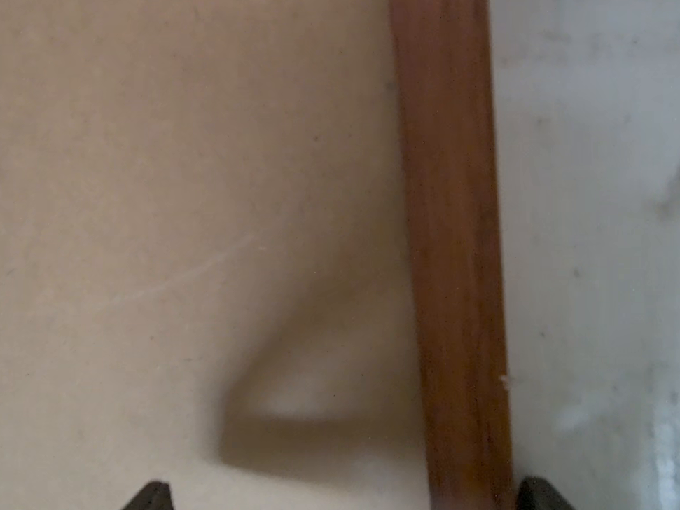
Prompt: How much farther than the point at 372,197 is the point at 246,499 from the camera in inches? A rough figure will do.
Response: 1 inch

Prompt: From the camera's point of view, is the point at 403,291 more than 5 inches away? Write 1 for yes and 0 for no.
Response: 0

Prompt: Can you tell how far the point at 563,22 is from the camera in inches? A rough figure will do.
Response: 3 inches

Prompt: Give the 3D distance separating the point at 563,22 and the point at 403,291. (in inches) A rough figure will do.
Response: 2 inches

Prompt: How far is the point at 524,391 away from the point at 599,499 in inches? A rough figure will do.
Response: 1 inch

